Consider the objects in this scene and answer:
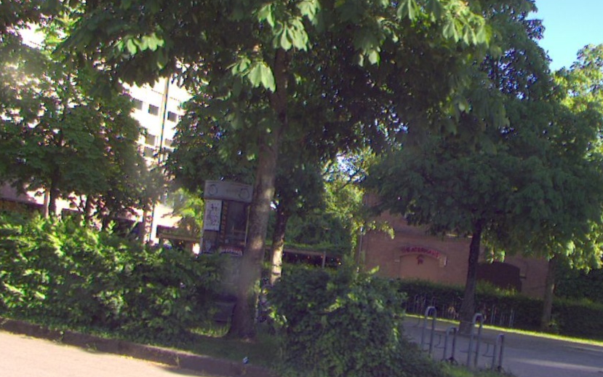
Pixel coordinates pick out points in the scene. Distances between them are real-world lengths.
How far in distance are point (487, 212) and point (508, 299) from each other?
13760mm

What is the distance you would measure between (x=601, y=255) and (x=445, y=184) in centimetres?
1611

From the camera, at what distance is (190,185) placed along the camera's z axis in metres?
23.5

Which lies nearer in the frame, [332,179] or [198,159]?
[198,159]

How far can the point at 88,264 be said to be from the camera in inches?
405

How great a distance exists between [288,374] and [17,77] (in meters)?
24.7

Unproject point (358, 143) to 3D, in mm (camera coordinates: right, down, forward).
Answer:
(1143, -846, 14330)

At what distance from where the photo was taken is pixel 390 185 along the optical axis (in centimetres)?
1897

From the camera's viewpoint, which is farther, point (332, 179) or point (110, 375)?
point (332, 179)

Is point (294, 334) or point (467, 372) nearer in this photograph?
point (294, 334)

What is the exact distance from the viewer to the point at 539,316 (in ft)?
99.8

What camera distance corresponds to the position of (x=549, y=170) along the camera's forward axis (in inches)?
701

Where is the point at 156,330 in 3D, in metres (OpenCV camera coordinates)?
(-1.95, 1.84, 9.57)

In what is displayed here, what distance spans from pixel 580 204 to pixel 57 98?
68.7 ft

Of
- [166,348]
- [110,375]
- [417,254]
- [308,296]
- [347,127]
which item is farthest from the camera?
[417,254]

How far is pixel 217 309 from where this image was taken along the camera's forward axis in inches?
489

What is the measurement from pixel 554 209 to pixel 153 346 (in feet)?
39.6

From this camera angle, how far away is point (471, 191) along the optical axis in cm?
1870

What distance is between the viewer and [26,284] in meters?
10.6

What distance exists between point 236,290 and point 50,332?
10.6 ft

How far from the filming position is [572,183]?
18.2 m

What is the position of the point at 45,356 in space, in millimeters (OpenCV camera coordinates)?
(-3138, 1993, 8739)

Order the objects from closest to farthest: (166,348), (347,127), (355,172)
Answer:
(166,348), (347,127), (355,172)
